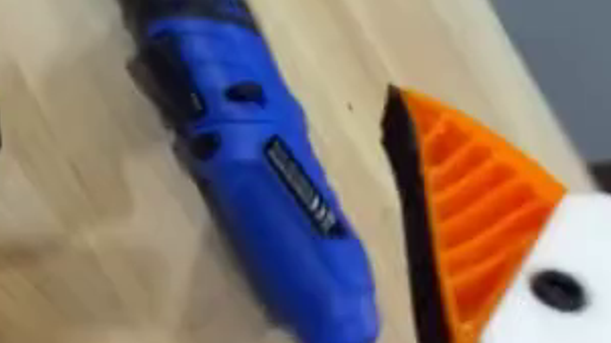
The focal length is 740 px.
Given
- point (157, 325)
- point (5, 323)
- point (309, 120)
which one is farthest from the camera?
point (309, 120)

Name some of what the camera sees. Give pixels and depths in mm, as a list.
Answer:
- screwdriver (230, 159): 274 mm

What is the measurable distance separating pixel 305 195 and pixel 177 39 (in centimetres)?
7.5

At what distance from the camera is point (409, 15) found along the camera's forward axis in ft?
1.35

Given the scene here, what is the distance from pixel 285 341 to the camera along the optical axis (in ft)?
1.09

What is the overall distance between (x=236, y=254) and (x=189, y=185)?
3.8cm

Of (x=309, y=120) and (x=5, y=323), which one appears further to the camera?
(x=309, y=120)

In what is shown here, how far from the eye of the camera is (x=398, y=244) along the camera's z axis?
38.0cm

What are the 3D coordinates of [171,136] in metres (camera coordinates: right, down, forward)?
(-0.057, -0.015, 0.314)

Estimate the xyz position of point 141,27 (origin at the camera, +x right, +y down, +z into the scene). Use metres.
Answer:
(-0.063, -0.055, 0.277)

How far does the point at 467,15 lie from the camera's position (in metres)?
0.44

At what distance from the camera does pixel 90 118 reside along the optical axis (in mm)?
293

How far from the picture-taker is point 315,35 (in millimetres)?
369

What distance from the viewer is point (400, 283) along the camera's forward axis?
37.7 cm

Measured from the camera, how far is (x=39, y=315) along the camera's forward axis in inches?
10.72

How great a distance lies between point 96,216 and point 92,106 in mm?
45

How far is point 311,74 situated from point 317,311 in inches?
5.06

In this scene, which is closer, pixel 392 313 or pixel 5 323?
pixel 5 323
